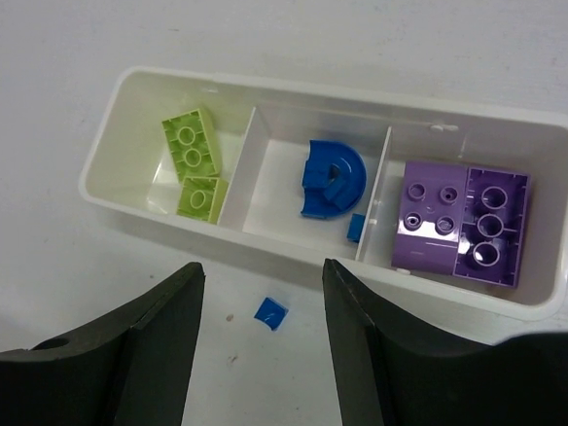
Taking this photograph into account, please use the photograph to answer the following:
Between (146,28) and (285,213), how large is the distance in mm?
225

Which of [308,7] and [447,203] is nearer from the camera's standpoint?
[447,203]

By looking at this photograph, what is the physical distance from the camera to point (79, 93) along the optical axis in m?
0.349

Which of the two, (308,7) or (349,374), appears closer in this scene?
(349,374)

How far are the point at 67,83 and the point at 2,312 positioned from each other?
0.700ft

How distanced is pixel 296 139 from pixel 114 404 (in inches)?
9.05

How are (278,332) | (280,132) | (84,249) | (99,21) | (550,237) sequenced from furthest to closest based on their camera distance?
(99,21)
(84,249)
(280,132)
(278,332)
(550,237)

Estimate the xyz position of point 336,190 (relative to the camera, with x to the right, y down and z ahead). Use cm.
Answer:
(3.2, -1.4, 23.9)

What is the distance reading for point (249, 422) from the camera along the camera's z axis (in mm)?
243

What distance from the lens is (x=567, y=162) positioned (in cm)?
18.2

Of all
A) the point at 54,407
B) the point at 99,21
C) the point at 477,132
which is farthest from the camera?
the point at 99,21

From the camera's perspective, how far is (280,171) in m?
0.275

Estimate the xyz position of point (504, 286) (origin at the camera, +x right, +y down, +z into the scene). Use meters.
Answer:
(0.115, 0.039, 0.202)

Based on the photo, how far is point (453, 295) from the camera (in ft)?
0.570

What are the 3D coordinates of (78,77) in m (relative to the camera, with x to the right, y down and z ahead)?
(-0.193, -0.127, 0.355)

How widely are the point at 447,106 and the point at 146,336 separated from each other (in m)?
0.179

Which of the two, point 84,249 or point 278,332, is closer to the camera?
point 278,332

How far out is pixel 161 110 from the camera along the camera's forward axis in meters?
0.295

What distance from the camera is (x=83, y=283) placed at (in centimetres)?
29.9

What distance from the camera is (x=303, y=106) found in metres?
0.233

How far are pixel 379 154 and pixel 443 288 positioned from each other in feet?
0.362

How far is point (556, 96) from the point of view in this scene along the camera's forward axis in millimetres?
244

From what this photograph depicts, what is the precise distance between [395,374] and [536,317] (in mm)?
141
